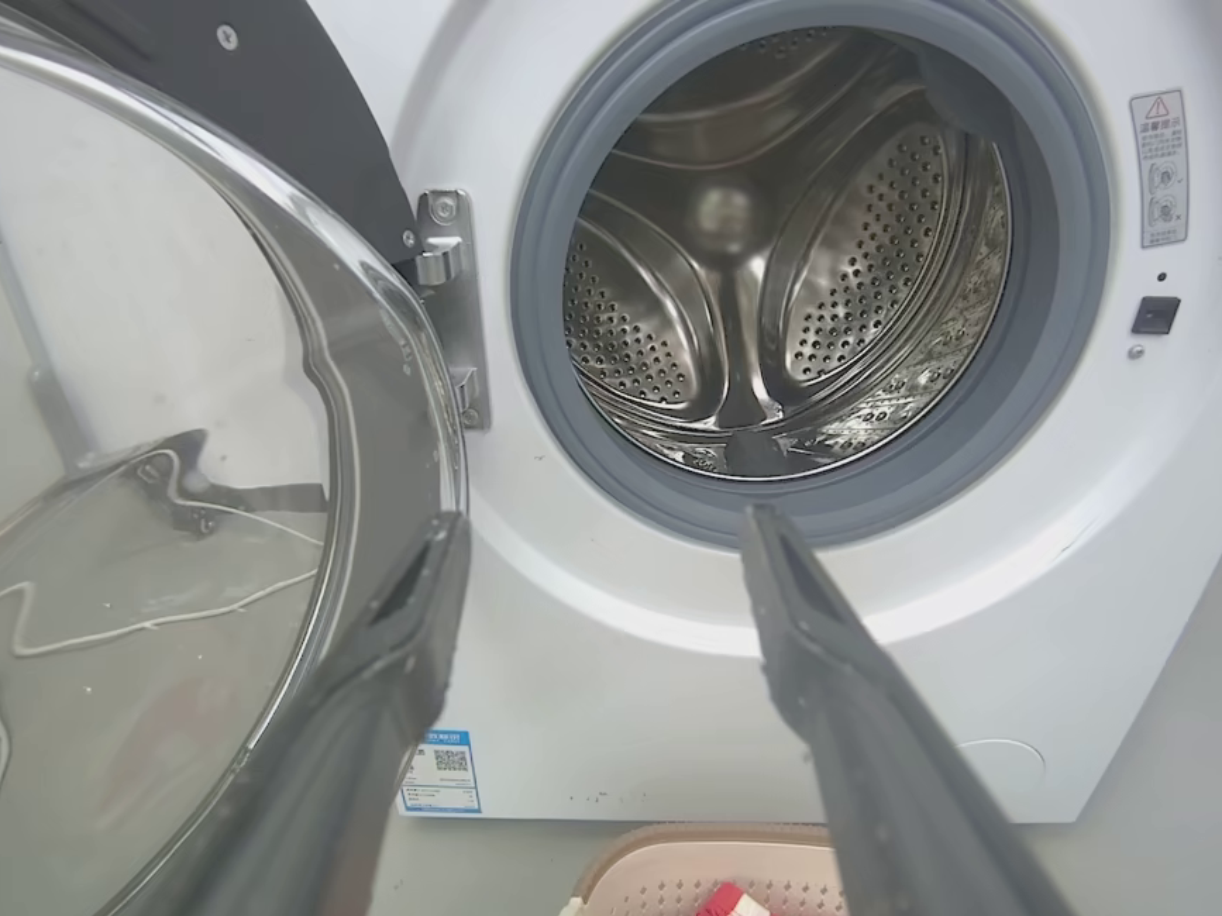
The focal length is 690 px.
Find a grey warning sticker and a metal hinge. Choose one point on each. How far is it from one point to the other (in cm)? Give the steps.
Grey warning sticker: at (1160, 117), depth ~ 34.5 cm
Metal hinge: at (446, 213), depth ~ 37.9 cm
Offset in the image plane ~ 38.0 cm
Depth offset = 37.9 - 34.5 = 3.4 cm
Total distance = sqrt(offset in the image plane**2 + depth offset**2) = sqrt(38.0**2 + 3.4**2) = 38.2 cm
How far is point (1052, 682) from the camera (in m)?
0.517
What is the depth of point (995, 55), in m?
0.332
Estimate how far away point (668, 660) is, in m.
0.513
